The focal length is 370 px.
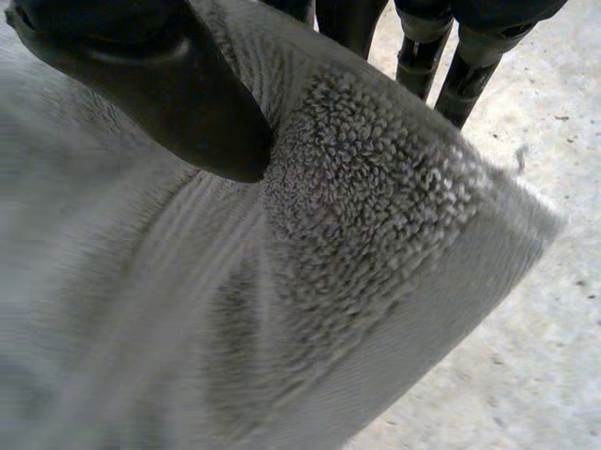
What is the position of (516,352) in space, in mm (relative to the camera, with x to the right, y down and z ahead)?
(319, 189, 532)

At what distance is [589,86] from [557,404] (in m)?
0.575

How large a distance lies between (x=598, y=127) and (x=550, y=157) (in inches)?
4.36

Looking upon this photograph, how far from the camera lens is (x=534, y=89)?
0.701m

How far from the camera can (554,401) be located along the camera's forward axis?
50.3 cm

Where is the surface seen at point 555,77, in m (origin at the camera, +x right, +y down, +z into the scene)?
(0.498, -0.279, 0.706)

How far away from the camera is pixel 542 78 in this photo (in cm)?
70.8

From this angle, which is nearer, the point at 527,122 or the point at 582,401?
the point at 582,401

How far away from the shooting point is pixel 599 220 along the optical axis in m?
0.595

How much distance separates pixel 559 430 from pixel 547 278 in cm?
21.0

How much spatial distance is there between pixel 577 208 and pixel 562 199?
0.086 ft

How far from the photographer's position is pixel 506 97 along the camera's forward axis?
0.699 metres

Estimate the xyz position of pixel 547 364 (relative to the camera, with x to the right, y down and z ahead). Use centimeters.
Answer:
(35.6, 20.3, 52.2)

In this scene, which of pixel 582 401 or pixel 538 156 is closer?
pixel 582 401

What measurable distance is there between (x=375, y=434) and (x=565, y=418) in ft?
0.841

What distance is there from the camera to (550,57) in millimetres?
723

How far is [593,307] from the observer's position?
546 millimetres

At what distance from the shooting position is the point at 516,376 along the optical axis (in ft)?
1.707

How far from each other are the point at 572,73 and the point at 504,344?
21.45 inches

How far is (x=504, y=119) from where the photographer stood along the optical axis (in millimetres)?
683
